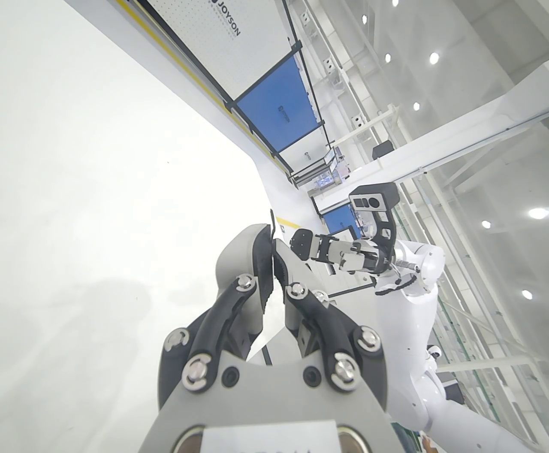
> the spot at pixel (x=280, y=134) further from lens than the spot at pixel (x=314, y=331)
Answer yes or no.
Yes
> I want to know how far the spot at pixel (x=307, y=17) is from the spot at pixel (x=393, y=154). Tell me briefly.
Approximately 3.06m.
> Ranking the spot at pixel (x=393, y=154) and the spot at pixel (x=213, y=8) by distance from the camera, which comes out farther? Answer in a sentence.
The spot at pixel (x=393, y=154), it's more distant.
